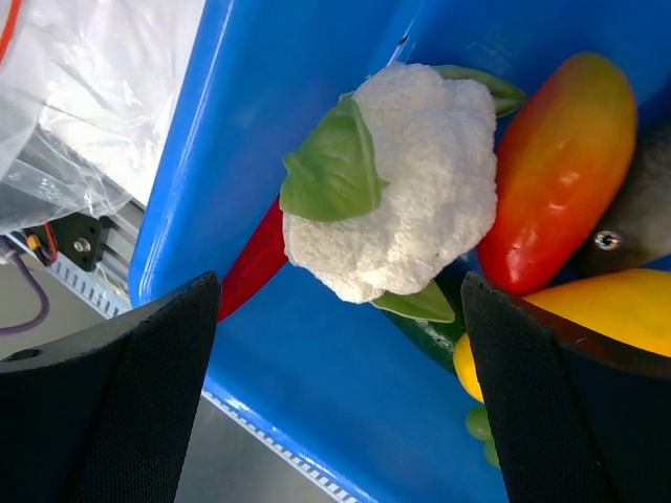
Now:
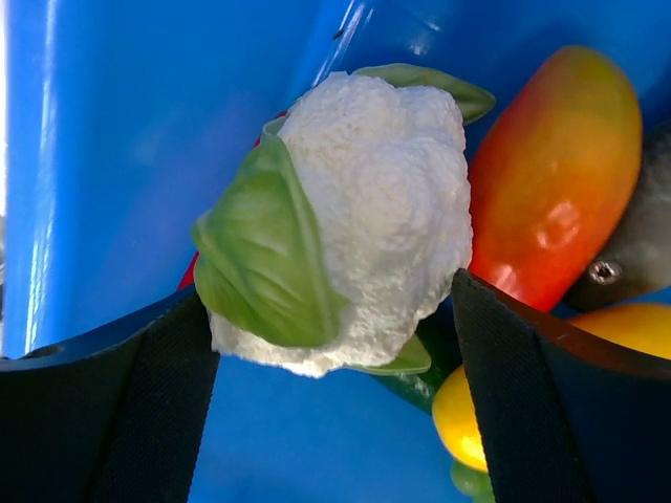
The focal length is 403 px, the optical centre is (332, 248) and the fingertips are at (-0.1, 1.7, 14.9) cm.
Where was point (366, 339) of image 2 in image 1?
[400, 264]
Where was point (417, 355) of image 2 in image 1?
[441, 311]
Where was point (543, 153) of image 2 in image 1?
[555, 133]
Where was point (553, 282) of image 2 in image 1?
[561, 241]
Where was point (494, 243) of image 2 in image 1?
[512, 206]
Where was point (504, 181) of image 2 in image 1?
[523, 155]
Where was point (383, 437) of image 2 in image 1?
[408, 385]
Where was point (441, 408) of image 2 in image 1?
[462, 350]
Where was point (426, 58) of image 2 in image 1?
[471, 62]
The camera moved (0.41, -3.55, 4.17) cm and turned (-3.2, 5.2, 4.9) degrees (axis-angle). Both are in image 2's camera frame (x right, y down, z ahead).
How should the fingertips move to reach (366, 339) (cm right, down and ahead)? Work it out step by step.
Match in image 1: (400, 264)
Lens distortion: small
With the camera's turn undone = (400, 264) rotated by (3.2, -5.2, -4.9) degrees = (363, 237)
Parallax in y = 237 - 339 = -102 px
Pixels from centre = 237 - 248 = -11 px
Depth = (focal length * move down - pixels from centre * move ahead) / parallax = (403 * (-3.55) - (-11) * 4.17) / (-102) = (-1430.65 - (-45.87)) / (-102) = -1384.78 / (-102) = 13.6 cm
Right of the camera = (x - centre x) * depth / focal length = (366 - 332) * 13.6 / 403 = 1.1 cm
Down from the camera = (y - centre y) * depth / focal length = (339 - 248) * 13.6 / 403 = 3.1 cm
From the fingertips = (right, down, depth) - fingertips = (1.1, 3.1, 13.6) - (-0.1, 1.7, 14.9) = (1.2, 1.4, -1.3) cm
Between the fingers? yes
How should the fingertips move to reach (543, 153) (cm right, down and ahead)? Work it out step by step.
Match in image 1: (555, 133)
Lens distortion: small
With the camera's turn undone = (555, 133) rotated by (3.2, -5.2, -4.9) degrees = (502, 97)
Parallax in y = 97 - 153 = -56 px
Pixels from centre = 97 - 248 = -151 px
Depth = (focal length * move down - pixels from centre * move ahead) / parallax = (403 * (-3.55) - (-151) * 4.17) / (-56) = (-1430.65 - (-629.67)) / (-56) = -800.98 / (-56) = 14.3 cm
Right of the camera ~ 7.7 cm
Down from the camera ~ -3.4 cm
From the fingertips = (right, down, depth) - fingertips = (7.7, -3.4, 14.3) - (-0.1, 1.7, 14.9) = (7.8, -5.1, -0.6) cm
Between the fingers? no
